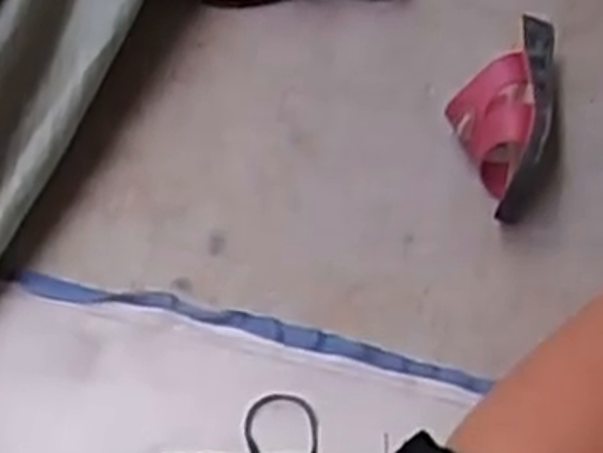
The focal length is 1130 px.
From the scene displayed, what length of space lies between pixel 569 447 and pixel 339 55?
0.849 meters

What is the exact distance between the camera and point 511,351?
99.5 cm

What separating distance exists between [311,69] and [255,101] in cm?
7.2

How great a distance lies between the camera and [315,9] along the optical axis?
46.35 inches

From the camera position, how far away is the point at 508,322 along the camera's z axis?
994mm

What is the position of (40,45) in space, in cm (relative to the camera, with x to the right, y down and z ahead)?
(-22.6, -15.7, 98.6)

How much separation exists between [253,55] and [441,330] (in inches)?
13.68

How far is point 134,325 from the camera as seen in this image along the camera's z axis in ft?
3.147

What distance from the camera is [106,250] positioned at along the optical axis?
1.023 meters

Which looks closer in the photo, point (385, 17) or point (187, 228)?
point (187, 228)

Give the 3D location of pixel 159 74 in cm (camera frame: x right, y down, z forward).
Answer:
(-13.7, -14.9, 110.3)

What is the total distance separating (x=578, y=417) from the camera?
32.7 centimetres

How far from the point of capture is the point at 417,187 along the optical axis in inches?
41.70

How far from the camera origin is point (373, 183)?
106.0 cm

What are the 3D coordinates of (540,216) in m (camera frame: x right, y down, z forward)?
(0.219, -0.009, 1.018)

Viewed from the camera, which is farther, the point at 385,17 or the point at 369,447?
the point at 385,17

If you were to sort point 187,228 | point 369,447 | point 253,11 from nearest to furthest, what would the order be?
point 369,447
point 187,228
point 253,11

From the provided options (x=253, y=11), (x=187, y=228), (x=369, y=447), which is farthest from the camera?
(x=253, y=11)

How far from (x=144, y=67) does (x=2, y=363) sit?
32.4 cm

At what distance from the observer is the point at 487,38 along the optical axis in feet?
3.834

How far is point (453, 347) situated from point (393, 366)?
0.074 meters

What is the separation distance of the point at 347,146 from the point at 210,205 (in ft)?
0.474
